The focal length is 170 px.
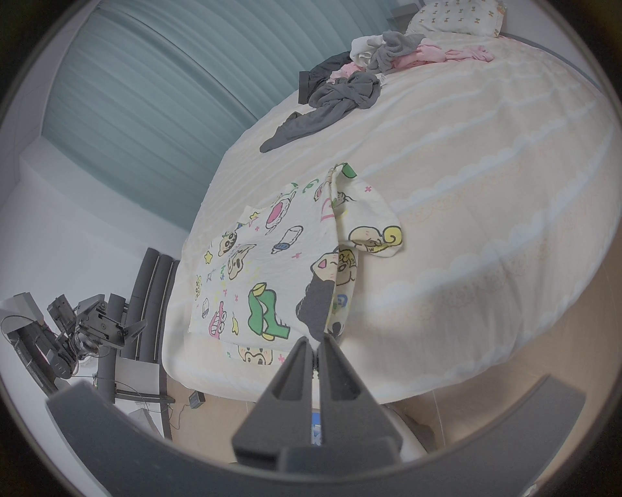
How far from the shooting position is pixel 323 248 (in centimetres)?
10.9

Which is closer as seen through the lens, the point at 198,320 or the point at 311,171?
the point at 198,320

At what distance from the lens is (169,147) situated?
114.2 centimetres

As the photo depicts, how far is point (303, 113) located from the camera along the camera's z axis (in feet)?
1.475

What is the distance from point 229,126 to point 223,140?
0.510ft

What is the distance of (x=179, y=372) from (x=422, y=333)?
0.459 meters

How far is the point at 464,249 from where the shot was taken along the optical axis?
10.2cm

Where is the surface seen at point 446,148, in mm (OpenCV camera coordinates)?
(155, -114, 139)

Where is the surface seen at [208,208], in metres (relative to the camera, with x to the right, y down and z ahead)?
(-0.412, -0.166, 0.607)

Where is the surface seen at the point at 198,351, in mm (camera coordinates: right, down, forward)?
(-207, 189, 245)

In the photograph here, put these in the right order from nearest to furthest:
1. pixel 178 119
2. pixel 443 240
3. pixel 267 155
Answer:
1. pixel 443 240
2. pixel 267 155
3. pixel 178 119

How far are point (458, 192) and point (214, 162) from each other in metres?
1.873

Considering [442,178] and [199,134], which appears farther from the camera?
[199,134]

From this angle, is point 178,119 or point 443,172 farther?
point 178,119

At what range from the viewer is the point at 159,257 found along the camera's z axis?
1.507 metres

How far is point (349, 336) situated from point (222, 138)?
177.1 centimetres

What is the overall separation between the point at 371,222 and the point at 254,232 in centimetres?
13.2

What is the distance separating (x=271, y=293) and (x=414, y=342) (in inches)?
4.42

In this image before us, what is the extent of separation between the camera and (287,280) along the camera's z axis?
11.3cm

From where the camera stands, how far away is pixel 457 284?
0.097m

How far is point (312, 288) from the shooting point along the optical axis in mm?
97

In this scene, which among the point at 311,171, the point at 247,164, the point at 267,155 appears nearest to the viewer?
the point at 311,171

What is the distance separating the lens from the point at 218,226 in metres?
0.427
